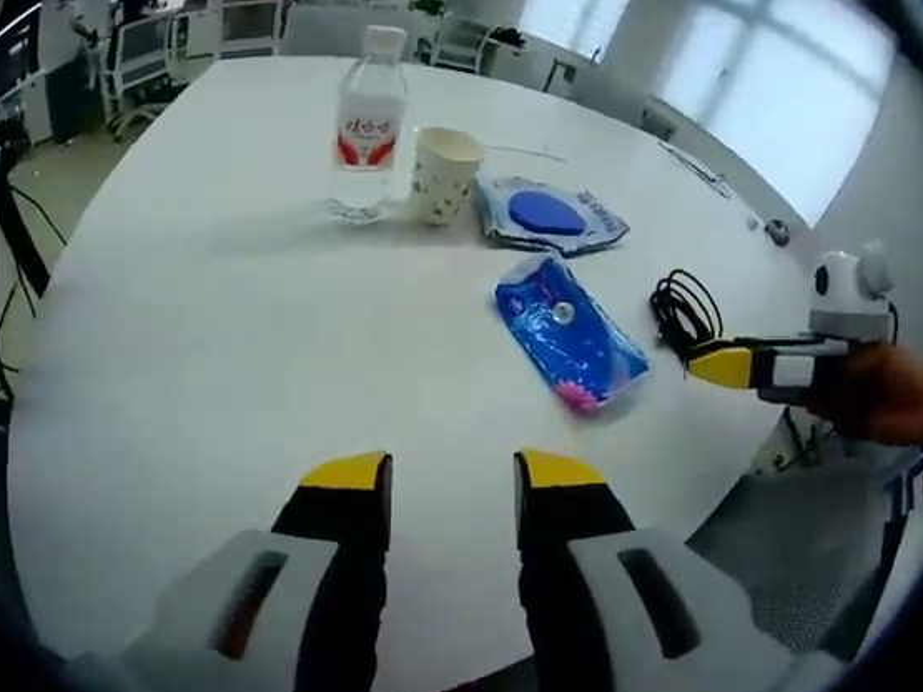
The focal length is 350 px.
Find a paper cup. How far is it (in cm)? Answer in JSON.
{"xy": [449, 155], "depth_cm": 30.2}
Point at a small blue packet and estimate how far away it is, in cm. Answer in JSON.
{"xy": [586, 358], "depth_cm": 25.6}
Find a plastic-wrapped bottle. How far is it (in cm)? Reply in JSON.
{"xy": [371, 105], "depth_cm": 22.6}
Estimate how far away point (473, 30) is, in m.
2.573
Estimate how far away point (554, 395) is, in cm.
24.7
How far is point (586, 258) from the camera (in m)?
0.384
